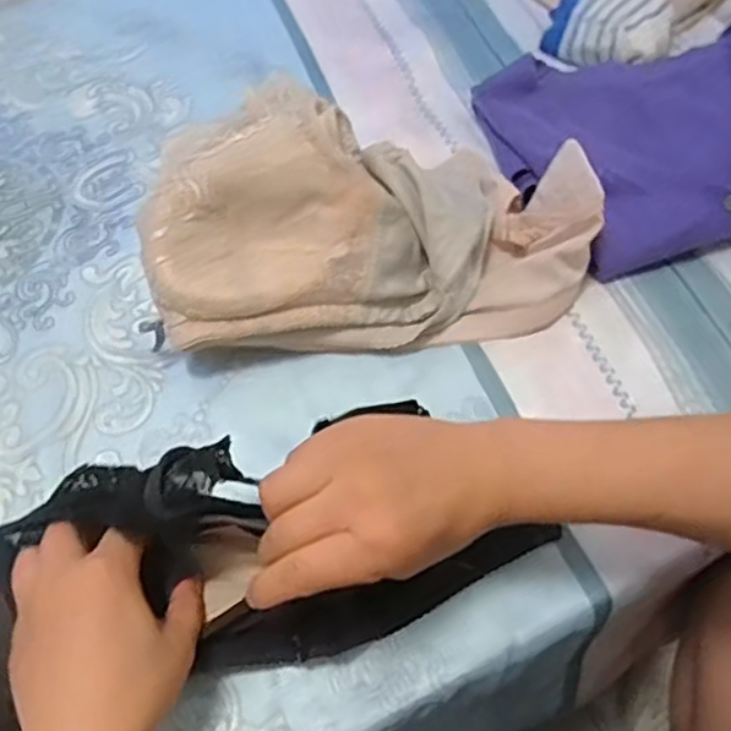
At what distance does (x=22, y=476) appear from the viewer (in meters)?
0.443

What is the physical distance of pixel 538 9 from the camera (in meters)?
0.694

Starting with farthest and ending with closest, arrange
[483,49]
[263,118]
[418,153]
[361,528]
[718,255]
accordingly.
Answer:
[483,49], [418,153], [718,255], [263,118], [361,528]

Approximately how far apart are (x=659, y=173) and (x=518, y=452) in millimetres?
290

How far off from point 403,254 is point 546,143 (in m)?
0.150

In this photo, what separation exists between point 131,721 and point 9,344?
290mm

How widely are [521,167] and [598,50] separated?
0.165m

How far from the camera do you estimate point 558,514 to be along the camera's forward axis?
1.132 feet

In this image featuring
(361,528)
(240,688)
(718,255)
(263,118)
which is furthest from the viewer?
(718,255)

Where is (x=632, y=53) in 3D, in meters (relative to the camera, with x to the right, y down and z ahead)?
(0.221, -0.258, 0.624)

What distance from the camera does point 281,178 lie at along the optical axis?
459 mm

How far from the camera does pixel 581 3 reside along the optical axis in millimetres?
657

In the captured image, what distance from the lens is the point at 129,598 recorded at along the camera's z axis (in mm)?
334

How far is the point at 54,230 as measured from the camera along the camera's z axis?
0.556m

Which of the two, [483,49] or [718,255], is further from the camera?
[483,49]

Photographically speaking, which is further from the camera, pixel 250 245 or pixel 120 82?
pixel 120 82

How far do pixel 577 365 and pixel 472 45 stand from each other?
13.68 inches

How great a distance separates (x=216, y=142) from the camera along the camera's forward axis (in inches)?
18.20

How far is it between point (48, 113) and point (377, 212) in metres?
0.331

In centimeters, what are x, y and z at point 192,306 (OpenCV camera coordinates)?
(-10.6, -3.5, 45.1)

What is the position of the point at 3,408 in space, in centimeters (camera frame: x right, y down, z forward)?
(-23.2, 2.8, 46.9)

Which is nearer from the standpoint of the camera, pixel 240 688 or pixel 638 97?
pixel 240 688

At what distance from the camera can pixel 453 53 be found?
67.2 centimetres
